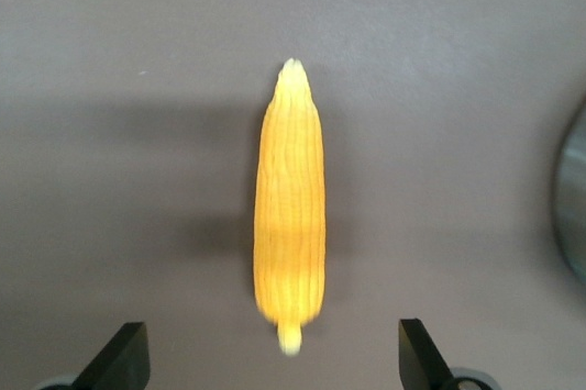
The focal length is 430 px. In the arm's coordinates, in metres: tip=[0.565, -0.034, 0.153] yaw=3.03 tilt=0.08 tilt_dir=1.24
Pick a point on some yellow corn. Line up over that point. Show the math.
Yellow corn: at (289, 216)
Going straight down, the gripper lands at: (287, 232)
Offset right in the image ≈ 0.002 m
Offset up in the image ≈ 0.010 m
Image right, in the arm's axes = (cos(yaw), sin(yaw)) = (cos(3.03), sin(3.03)) = (-0.994, 0.111)
Image up, in the arm's axes = (-sin(yaw), cos(yaw)) = (-0.111, -0.994)
Move = offset right × image right + offset up × image up = 0.002 × (-0.994, 0.111) + 0.010 × (-0.111, -0.994) = (-0.003, -0.010) m
Goal = tip + move = (0.565, -0.034) + (-0.003, -0.010) = (0.562, -0.044) m
Length of the move = √((-0.003)² + (-0.010)²) = 0.010 m
Lined up before the move (within 0.02 m)? 0.010 < 0.02, so yes
